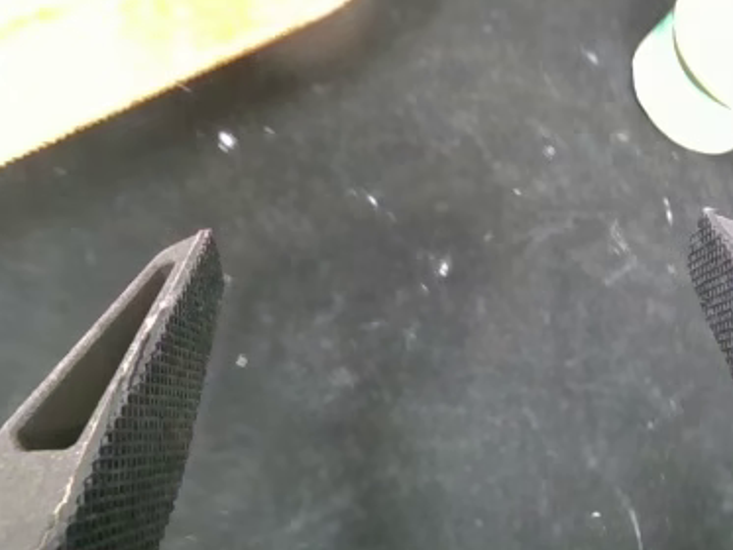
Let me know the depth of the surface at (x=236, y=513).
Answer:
19.7 centimetres
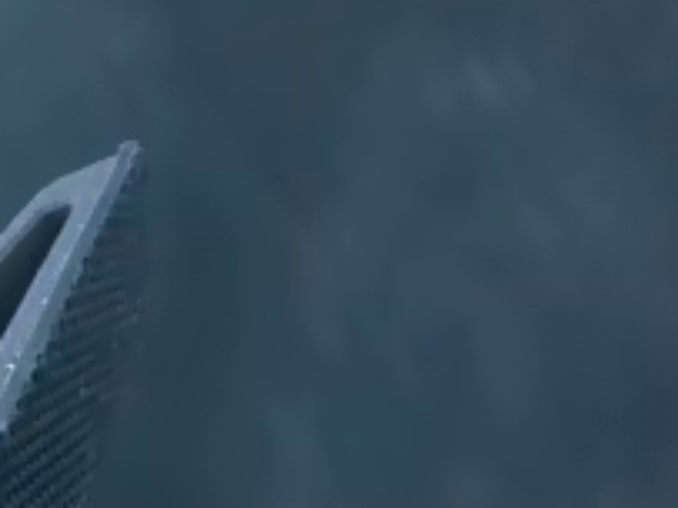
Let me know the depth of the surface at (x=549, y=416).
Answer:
28.9 centimetres
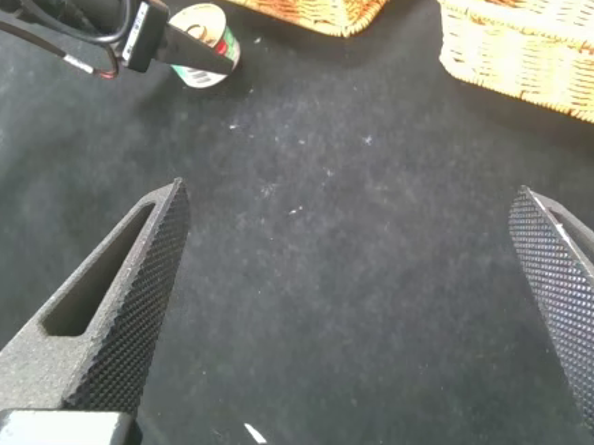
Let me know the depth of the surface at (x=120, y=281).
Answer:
9.4 centimetres
